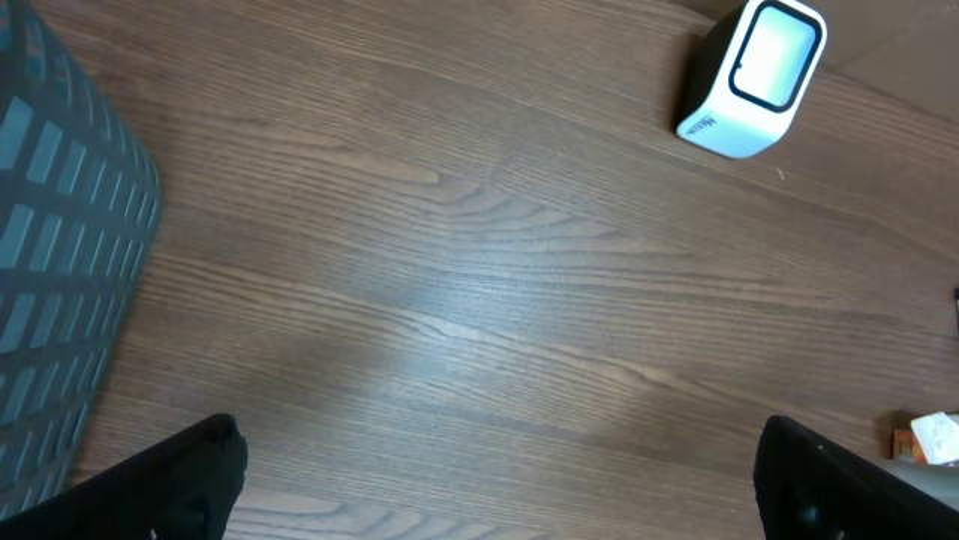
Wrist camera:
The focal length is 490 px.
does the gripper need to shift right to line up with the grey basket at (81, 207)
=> no
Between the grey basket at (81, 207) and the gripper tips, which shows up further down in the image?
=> the gripper tips
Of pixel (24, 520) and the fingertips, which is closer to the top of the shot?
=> the fingertips
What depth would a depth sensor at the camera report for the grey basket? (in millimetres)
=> 237 mm
